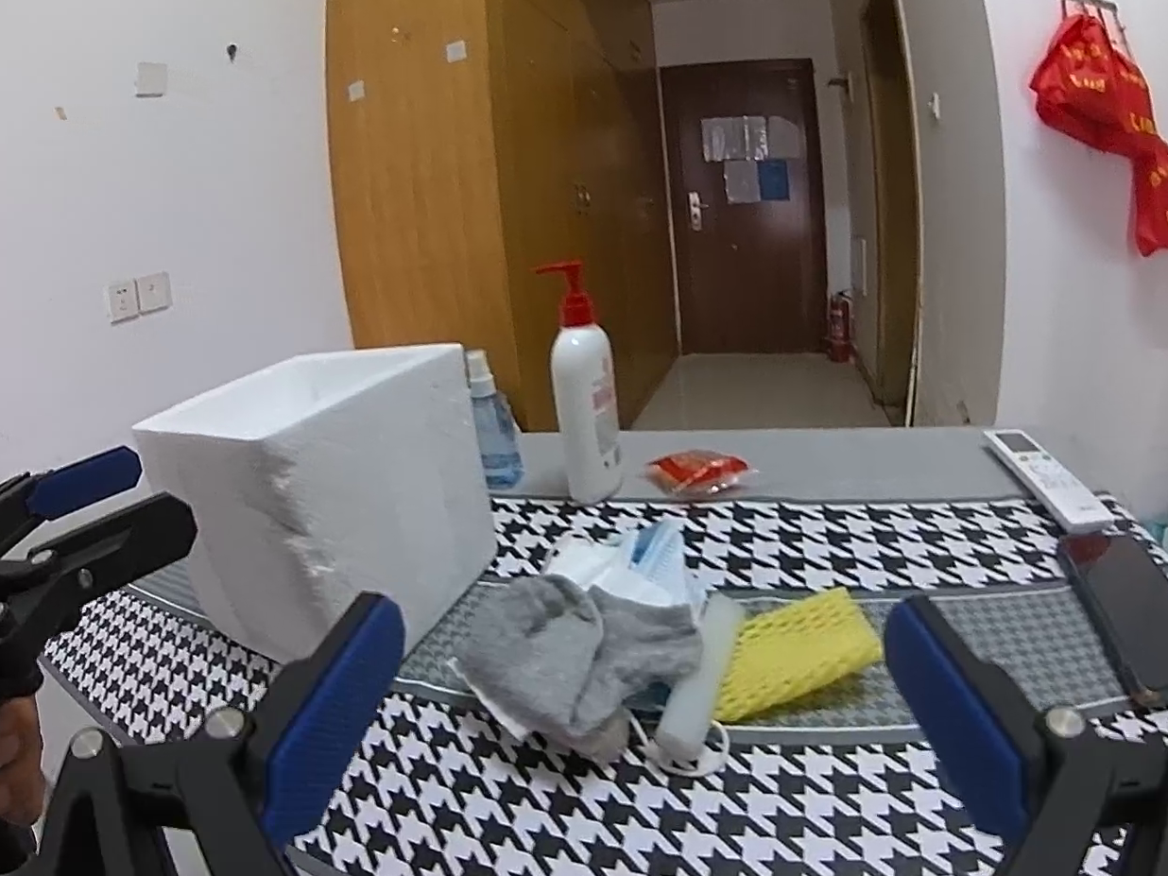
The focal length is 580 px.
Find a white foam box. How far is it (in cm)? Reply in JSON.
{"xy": [329, 476], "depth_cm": 25.8}
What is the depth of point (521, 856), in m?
0.190
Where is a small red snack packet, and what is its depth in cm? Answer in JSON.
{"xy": [696, 472], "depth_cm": 47.7}
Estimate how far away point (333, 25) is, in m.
1.309
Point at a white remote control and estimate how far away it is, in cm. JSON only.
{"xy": [1064, 494], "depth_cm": 37.6}
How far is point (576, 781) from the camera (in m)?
0.230
